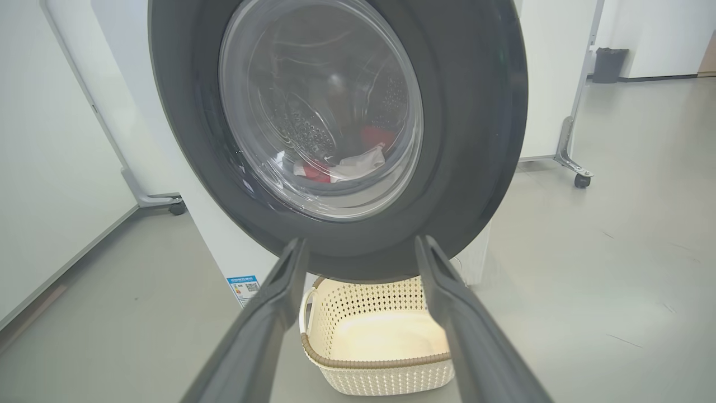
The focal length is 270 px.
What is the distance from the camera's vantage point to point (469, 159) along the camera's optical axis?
28.5 cm

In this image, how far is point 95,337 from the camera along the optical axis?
54.0cm

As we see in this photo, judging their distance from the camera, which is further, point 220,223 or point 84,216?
point 84,216

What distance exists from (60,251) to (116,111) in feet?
1.54

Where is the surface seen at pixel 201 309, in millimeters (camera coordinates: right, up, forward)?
(-354, -215, 616)

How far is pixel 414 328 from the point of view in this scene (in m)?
0.56

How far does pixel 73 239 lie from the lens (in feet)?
2.64

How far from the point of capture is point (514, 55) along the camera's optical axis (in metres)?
0.22

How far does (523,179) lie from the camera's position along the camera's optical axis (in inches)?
41.64

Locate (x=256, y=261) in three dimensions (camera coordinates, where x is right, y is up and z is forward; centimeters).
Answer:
(-21.4, -9.9, 58.1)

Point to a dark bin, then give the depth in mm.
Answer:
[609,64], 2209 mm

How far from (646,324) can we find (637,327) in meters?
0.02

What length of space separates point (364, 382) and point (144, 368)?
419 mm

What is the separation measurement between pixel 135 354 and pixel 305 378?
336mm

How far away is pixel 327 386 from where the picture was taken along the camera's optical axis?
0.48 meters

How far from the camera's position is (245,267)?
592 mm

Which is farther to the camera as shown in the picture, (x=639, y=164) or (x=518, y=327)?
(x=639, y=164)

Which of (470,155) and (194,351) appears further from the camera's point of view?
(194,351)
